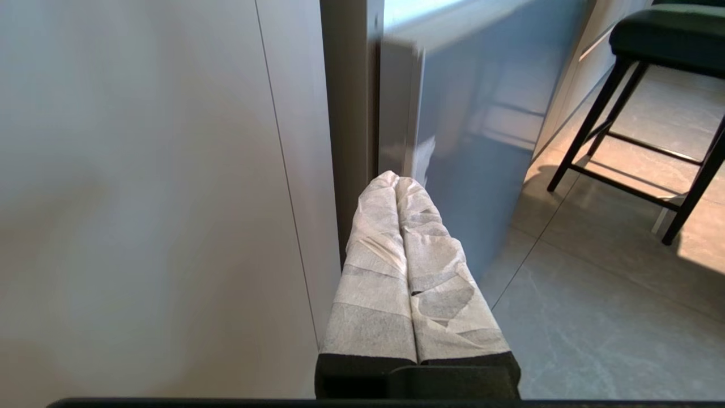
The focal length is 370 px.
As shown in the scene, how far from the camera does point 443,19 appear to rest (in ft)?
1.255

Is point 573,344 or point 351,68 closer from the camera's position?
point 351,68

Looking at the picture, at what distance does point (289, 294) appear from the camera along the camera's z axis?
1.541ft

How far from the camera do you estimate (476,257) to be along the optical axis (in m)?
0.874

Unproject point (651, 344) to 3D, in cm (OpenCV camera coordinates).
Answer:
(74.8, 34.7, 93.7)

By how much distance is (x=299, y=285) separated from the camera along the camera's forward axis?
1.572 ft

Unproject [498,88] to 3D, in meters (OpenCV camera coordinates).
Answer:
(0.183, -0.161, 0.489)

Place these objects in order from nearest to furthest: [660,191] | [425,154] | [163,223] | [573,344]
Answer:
[163,223] → [425,154] → [573,344] → [660,191]

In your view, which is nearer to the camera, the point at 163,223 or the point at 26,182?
the point at 26,182

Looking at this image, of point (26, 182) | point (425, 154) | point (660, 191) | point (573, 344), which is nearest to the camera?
point (26, 182)

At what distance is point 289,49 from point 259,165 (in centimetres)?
10.3

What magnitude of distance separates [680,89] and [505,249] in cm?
166.3

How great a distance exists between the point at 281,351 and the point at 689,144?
1.976 metres

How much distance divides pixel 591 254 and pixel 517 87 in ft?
2.761

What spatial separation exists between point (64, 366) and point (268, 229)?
0.191 metres

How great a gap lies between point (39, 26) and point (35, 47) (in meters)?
0.011

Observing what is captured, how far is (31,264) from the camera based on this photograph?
22.3 centimetres

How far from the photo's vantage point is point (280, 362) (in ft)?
1.716

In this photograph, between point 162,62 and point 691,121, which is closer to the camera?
point 162,62

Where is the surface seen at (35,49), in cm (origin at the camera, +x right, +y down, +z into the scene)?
(-16.1, -7.9, 18.3)

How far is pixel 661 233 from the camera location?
47.72 inches

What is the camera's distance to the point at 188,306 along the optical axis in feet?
1.120

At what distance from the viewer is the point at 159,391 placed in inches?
14.09
